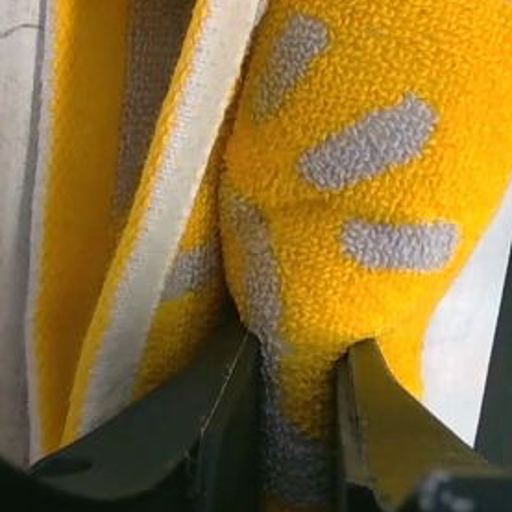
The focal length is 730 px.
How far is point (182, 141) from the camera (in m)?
0.10
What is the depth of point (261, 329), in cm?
12.1
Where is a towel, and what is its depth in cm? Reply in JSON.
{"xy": [291, 119], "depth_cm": 11.4}
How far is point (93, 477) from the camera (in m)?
0.07
